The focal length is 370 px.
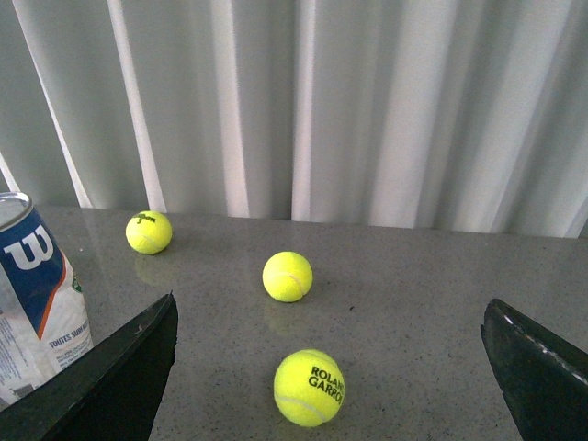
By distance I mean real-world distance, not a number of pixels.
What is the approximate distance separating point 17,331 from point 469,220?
2.280ft

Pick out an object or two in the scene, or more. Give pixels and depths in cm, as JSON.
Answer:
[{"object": "can", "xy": [37, 294], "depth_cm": 25.3}]

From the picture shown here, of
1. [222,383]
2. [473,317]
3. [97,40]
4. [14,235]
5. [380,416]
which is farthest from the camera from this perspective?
[97,40]

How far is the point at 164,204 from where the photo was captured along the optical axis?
699 millimetres

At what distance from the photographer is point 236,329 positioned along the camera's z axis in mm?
461

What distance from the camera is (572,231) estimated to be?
68.1cm

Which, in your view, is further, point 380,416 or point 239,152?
point 239,152

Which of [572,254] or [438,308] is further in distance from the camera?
[572,254]

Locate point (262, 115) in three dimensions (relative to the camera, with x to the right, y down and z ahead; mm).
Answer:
(-54, -183, 610)

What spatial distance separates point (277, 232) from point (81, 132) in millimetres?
386

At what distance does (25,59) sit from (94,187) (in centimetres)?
23.1

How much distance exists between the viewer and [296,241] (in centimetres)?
64.2

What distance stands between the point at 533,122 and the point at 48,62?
771mm

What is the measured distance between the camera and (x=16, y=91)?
24.28 inches

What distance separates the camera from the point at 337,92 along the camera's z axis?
584mm

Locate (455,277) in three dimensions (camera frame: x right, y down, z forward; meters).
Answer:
(0.250, 0.081, 0.567)

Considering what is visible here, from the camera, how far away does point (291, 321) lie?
0.475 metres

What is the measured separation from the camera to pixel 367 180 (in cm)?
68.7
